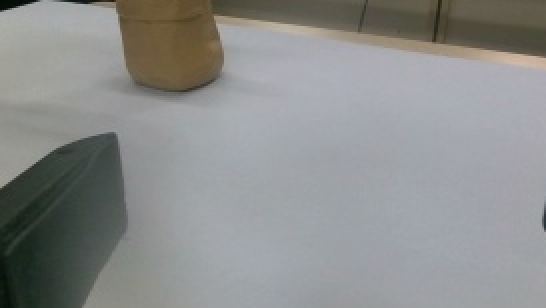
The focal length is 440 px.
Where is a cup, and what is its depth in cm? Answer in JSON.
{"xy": [167, 25], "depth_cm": 33.5}
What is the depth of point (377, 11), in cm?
154.8
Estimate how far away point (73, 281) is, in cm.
6.9
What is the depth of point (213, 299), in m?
0.179
